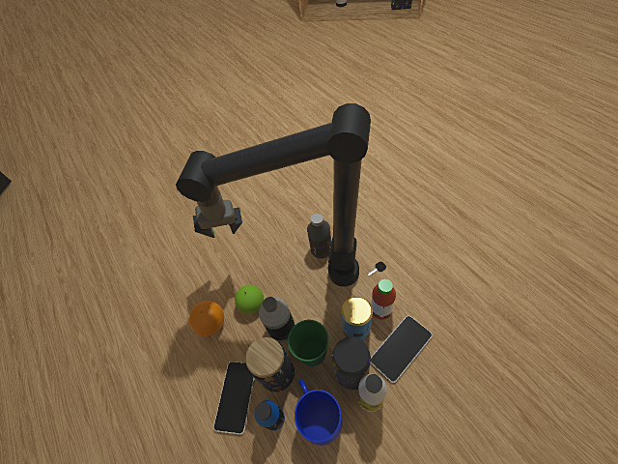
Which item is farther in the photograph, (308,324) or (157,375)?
(157,375)

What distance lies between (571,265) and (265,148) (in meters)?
0.825

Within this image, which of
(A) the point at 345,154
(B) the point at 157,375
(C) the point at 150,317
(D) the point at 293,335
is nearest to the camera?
(A) the point at 345,154

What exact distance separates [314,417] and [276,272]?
1.209 ft

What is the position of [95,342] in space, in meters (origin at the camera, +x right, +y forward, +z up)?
(-0.548, 0.892, -0.283)

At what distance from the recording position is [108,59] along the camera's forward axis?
1.736 m

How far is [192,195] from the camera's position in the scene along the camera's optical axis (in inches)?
24.35

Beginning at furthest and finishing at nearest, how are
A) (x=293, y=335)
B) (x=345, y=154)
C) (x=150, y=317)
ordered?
(x=150, y=317) → (x=293, y=335) → (x=345, y=154)

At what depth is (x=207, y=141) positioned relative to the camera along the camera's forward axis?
129.7cm

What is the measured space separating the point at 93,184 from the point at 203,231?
0.710 metres

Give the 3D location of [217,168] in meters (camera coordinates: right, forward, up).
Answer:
(-0.154, 0.585, 0.106)

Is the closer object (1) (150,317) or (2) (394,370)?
(2) (394,370)

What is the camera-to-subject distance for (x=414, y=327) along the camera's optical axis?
82.1 cm

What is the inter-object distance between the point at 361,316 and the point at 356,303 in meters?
0.032

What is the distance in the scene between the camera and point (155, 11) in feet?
6.574

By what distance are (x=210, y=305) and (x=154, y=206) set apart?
481 mm

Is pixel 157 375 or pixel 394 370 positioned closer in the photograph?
pixel 394 370

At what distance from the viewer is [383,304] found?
2.530 feet

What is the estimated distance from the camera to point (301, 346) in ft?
2.700

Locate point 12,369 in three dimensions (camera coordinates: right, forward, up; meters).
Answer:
(-0.746, 0.874, -0.346)

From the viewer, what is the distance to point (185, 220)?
109.0 centimetres

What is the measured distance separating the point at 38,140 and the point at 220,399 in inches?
52.40

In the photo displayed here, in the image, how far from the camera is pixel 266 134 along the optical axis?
4.211ft
